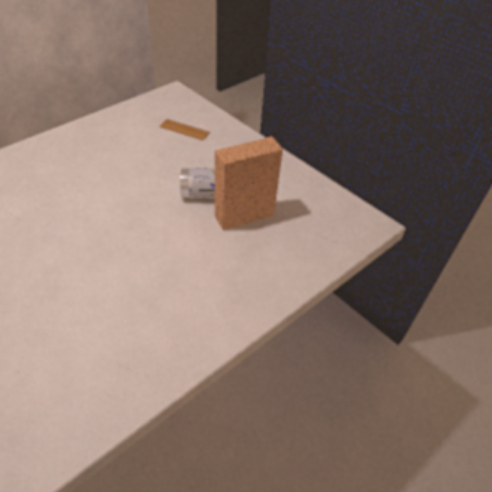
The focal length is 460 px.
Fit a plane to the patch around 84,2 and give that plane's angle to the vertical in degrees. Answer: 0
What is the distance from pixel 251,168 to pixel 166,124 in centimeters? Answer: 35.7
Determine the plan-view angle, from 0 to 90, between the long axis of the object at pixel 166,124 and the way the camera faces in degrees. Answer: 68
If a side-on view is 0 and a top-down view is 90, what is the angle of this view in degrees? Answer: 47
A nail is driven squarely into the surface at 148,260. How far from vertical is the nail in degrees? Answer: 0
